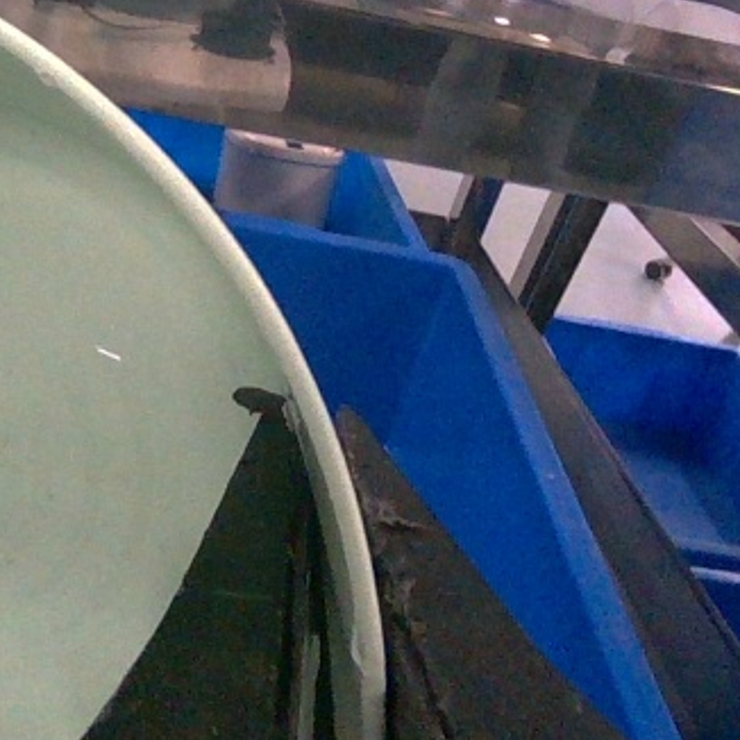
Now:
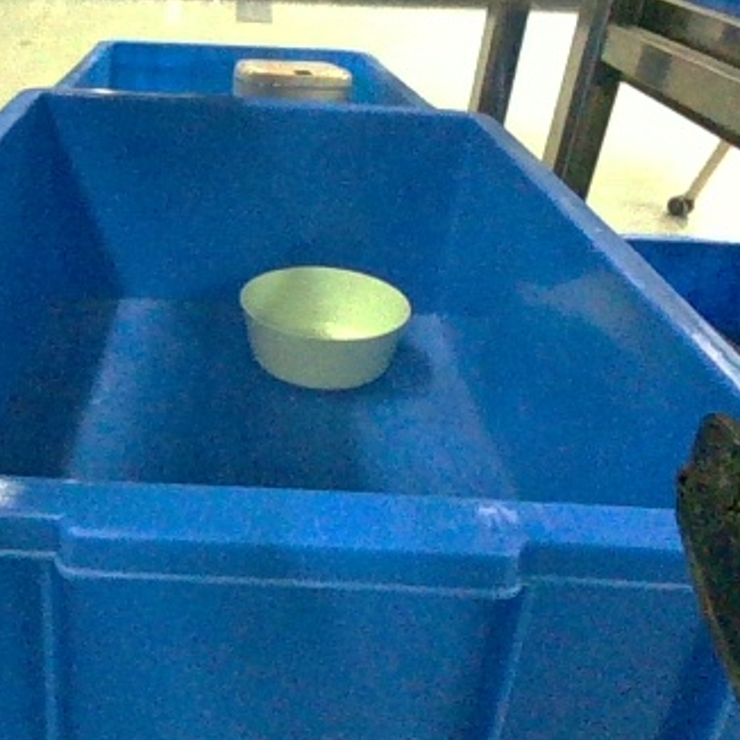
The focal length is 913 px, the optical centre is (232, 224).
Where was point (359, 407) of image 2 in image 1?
hidden
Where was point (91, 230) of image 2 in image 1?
hidden
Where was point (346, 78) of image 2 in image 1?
[338, 156]
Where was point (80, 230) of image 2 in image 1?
hidden
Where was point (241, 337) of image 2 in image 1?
hidden
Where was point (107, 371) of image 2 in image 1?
hidden
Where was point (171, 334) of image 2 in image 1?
hidden
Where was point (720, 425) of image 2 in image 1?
on the gripper
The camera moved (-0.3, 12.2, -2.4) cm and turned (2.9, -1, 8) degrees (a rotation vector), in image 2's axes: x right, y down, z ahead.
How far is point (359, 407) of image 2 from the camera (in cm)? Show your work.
Match in image 1: hidden, so can't triangulate
Depth ≈ 61.0 cm
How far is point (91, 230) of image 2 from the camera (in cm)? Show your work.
Match in image 1: hidden, so can't triangulate
Depth ≈ 71.6 cm
